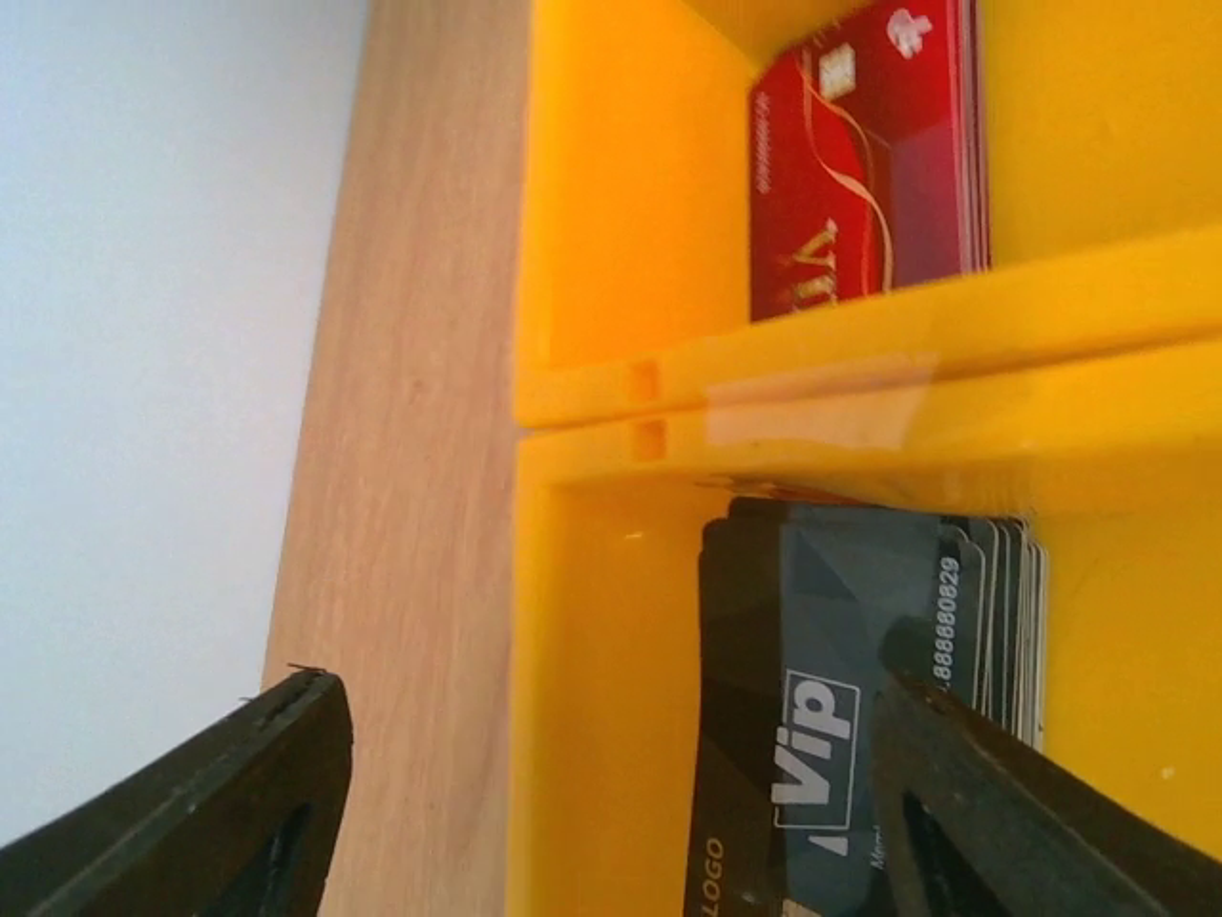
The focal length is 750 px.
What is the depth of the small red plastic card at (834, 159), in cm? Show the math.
Actual size ≈ 5.5 cm
Endpoints: (751, 161), (978, 156)
Size in the image = √((978 - 751)² + (161 - 156)²) = 227 px
Distance from the camera = focal length · actual size / size in the image = 750 · 5.5 / 227 = 18.2 cm
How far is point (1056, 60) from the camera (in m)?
0.153
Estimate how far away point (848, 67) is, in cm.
17.4
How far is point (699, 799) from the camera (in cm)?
15.4
